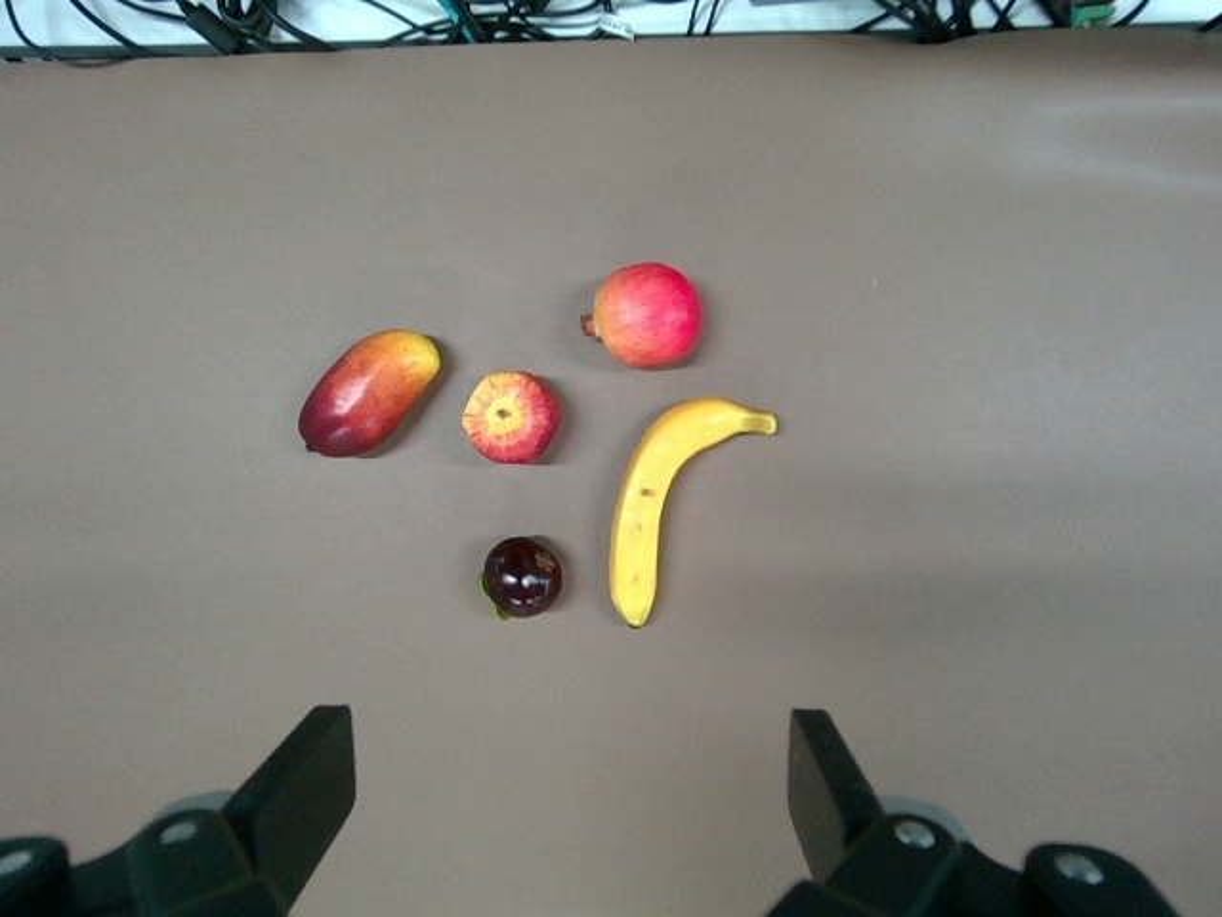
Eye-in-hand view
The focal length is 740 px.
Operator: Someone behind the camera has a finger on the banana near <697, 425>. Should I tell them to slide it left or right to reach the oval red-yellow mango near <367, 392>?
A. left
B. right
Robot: A
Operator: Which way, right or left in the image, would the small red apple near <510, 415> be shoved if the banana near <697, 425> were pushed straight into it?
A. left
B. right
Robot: A
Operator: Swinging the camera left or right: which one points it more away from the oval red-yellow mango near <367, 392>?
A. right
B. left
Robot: A
